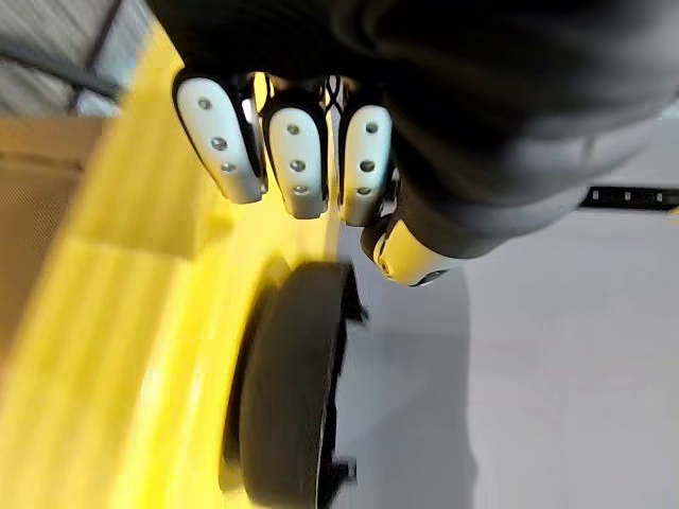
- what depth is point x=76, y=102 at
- ~0.718 meters
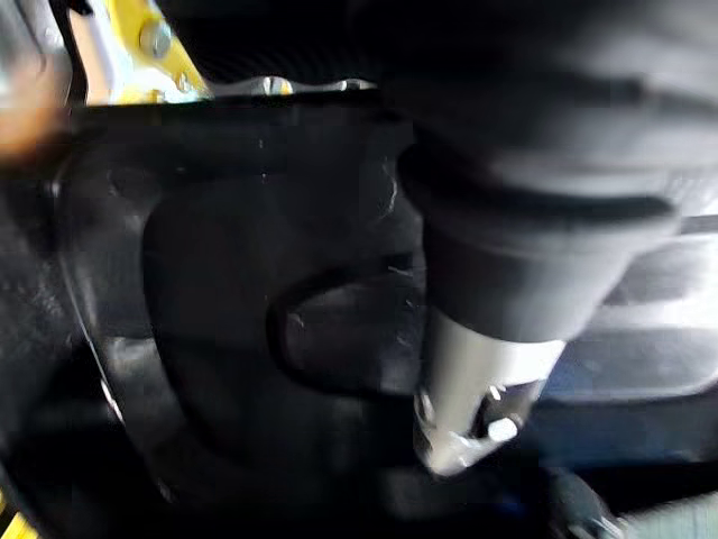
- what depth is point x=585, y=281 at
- ~0.064 meters
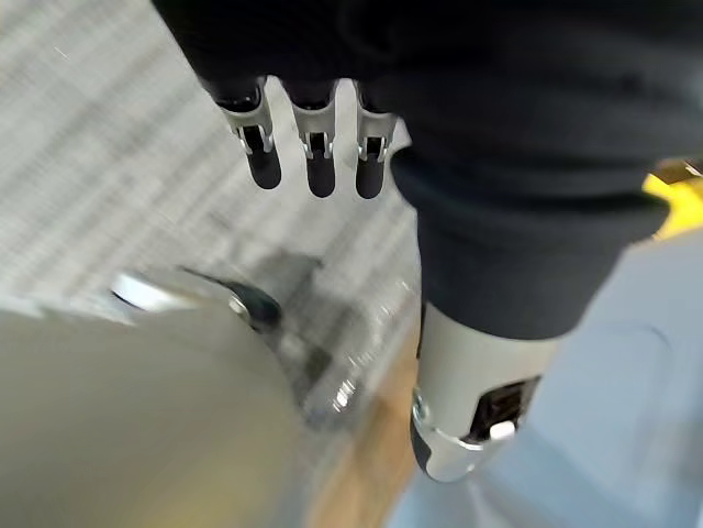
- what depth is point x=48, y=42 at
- ~0.527 meters
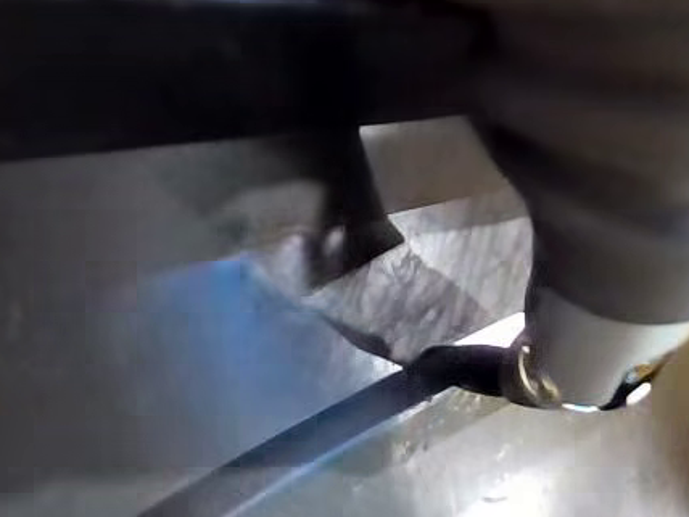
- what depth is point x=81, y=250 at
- ~0.149 meters
